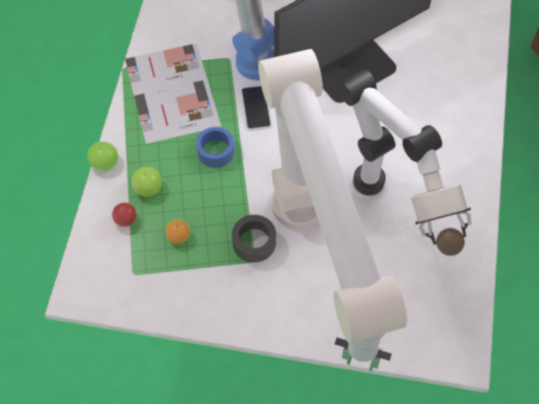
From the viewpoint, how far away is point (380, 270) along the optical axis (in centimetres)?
220.8

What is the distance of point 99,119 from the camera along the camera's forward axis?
3537 mm

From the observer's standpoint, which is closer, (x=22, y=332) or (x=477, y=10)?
(x=477, y=10)

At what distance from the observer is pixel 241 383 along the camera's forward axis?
3026 mm

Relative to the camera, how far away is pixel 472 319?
7.042 feet

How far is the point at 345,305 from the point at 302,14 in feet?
2.553

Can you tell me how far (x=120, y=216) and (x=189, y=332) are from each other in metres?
0.345

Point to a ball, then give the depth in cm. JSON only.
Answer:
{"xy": [450, 241], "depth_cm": 204.1}

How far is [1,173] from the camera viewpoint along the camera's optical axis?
341.8 cm

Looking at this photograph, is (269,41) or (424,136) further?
(269,41)

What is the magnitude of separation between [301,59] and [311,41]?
1.079ft

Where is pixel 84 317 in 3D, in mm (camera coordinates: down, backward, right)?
(282, -2147, -451)

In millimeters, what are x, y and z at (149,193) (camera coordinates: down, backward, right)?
(-23, -2263, -308)

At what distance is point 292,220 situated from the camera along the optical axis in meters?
2.235

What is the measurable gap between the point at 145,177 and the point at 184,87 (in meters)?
0.349

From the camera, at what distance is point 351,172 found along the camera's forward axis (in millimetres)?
2342

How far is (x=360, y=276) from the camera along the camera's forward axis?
1.764 meters

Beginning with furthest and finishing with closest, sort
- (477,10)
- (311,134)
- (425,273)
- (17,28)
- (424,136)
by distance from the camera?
(17,28) > (477,10) > (425,273) > (424,136) > (311,134)
